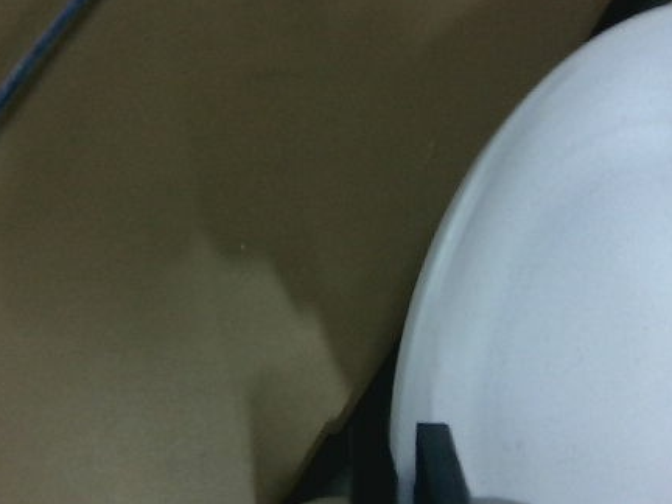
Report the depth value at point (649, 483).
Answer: Approx. 20.3cm
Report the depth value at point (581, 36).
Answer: Approx. 20.1cm
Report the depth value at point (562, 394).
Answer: Approx. 18.5cm
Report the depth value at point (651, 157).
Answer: Approx. 18.0cm
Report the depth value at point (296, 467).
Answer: Approx. 21.9cm
